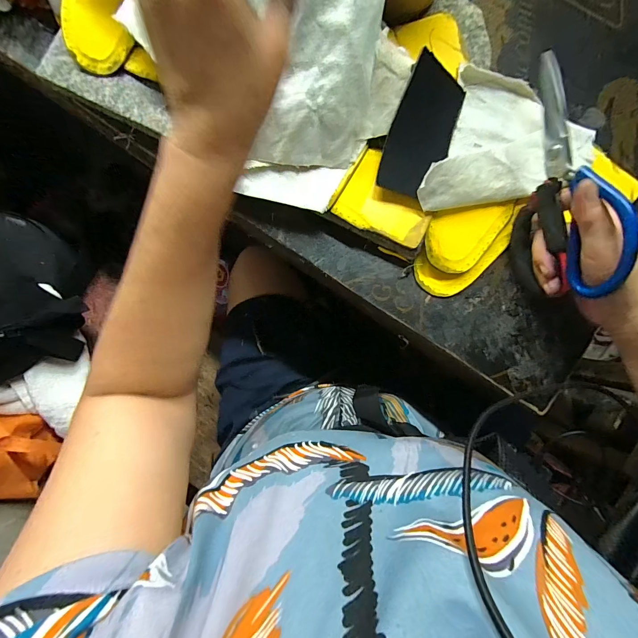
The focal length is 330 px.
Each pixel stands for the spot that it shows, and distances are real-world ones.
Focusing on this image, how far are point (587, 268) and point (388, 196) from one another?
0.172 m

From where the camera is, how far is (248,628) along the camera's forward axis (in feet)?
0.470

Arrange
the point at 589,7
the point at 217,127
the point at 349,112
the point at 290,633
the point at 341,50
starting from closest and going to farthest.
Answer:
the point at 290,633 < the point at 217,127 < the point at 341,50 < the point at 349,112 < the point at 589,7

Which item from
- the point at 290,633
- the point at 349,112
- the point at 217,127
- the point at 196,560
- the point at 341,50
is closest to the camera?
the point at 290,633

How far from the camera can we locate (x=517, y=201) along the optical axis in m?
0.327

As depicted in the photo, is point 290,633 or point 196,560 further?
point 196,560

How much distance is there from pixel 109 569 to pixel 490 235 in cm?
37.0

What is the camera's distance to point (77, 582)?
0.473ft

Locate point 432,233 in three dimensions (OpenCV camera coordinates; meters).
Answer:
(0.108, -0.081, 0.314)

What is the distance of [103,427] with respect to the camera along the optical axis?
219 millimetres

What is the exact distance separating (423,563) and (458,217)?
27.8 centimetres

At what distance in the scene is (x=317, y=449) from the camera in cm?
24.9

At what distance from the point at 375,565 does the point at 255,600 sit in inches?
2.62

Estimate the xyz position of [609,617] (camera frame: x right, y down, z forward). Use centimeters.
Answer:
(15.2, 15.6, 17.3)

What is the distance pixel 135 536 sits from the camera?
0.565 feet

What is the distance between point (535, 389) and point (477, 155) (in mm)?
230

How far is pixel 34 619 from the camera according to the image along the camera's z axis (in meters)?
0.131

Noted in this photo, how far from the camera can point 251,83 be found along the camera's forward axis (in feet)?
0.612

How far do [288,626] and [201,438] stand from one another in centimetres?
48.3

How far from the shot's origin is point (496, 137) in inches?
12.62

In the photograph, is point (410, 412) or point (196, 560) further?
point (410, 412)

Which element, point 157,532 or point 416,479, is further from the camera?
point 416,479

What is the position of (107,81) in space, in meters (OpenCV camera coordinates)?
(-0.204, -0.229, 0.318)
